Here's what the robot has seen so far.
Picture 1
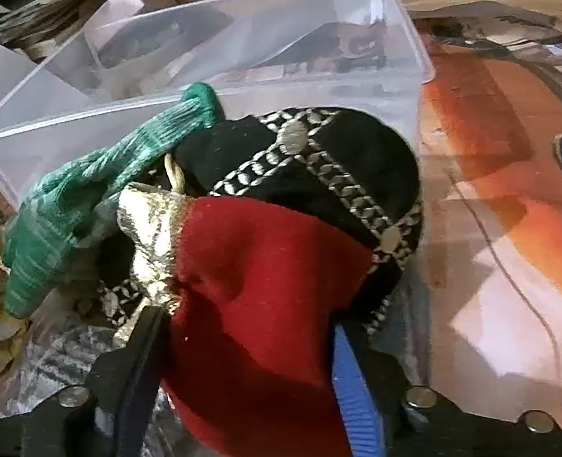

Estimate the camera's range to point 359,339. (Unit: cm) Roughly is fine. 10 cm
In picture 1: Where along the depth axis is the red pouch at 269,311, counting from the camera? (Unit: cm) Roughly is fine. 10 cm
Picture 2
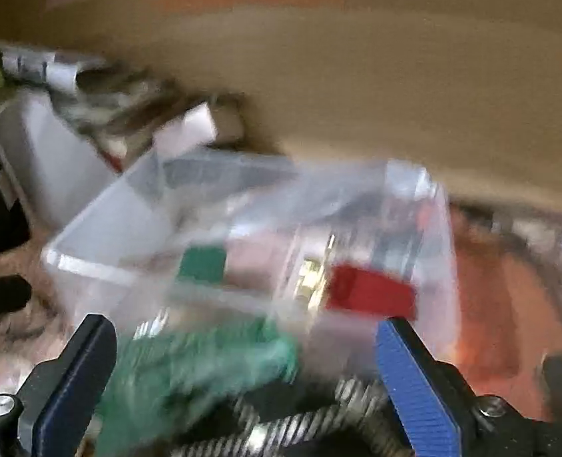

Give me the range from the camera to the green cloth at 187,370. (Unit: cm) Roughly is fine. 17 cm
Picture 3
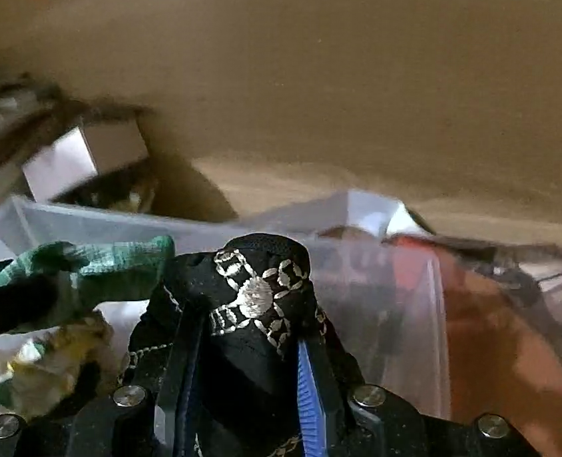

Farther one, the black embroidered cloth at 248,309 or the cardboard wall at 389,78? the cardboard wall
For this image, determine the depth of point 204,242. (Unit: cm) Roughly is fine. 22 cm
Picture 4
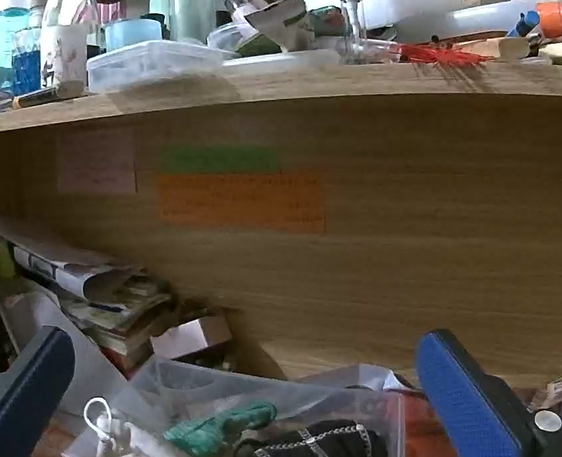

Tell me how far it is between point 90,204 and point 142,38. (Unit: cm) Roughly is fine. 37 cm
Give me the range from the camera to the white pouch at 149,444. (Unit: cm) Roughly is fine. 25 cm
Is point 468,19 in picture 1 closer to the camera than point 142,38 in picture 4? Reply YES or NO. NO
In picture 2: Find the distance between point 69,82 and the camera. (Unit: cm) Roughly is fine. 34 cm
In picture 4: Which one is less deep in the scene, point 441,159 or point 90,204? point 441,159
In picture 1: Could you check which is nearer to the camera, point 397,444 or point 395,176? point 397,444
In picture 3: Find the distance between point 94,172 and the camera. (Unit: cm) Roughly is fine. 26 cm
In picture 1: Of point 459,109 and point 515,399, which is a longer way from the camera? point 459,109
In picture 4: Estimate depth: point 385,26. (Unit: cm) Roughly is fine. 22 cm
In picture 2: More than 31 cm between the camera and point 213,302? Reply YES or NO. NO
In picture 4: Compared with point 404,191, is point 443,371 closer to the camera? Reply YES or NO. YES
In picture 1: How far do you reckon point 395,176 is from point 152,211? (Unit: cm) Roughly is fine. 7 cm
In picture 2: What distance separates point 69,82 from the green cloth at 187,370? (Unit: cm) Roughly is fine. 31 cm
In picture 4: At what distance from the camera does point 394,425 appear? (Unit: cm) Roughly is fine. 33 cm
